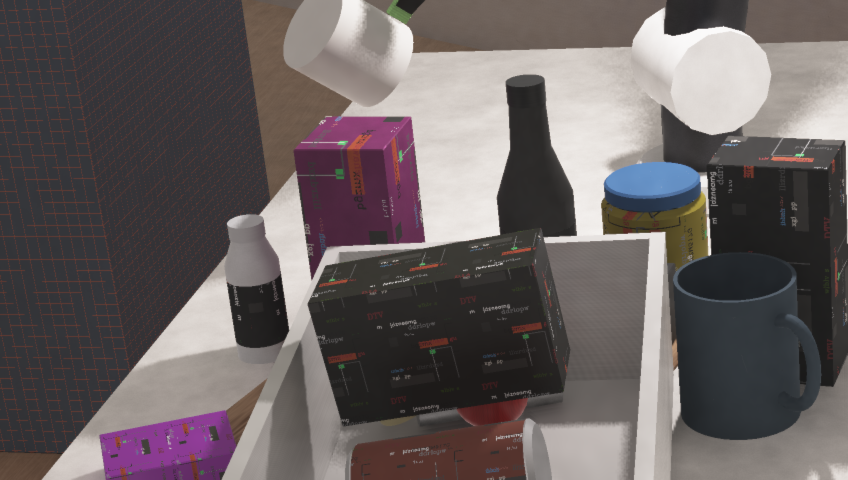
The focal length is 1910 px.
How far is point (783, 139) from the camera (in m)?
1.438
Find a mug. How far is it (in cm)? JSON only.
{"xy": [741, 346], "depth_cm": 135.0}
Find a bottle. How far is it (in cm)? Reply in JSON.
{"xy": [255, 291], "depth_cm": 155.4}
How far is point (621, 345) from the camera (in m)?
1.463
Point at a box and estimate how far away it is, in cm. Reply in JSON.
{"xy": [441, 328], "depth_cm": 126.5}
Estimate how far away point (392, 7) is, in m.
1.632
